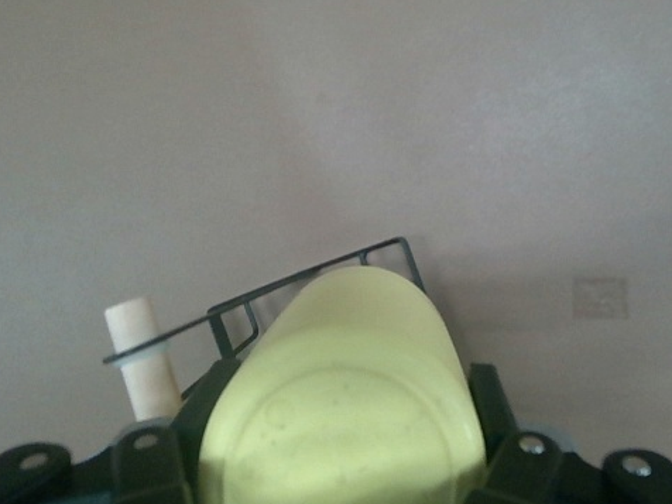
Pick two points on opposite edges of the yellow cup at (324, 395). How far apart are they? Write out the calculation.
True size ≈ 5.4 cm
Edge pixels: (222, 395), (469, 395)
Apparent size = 469 - 222 = 247 px
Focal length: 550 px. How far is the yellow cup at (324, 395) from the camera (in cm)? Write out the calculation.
Distance from the camera = focal length × true size / apparent size = 550 × 5.4 / 247 = 12.0 cm
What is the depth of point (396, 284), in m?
0.194
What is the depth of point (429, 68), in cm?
32.8
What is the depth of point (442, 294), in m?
0.324
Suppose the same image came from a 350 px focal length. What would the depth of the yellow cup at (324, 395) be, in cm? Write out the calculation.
Distance from the camera = focal length × true size / apparent size = 350 × 5.4 / 247 = 7.7 cm
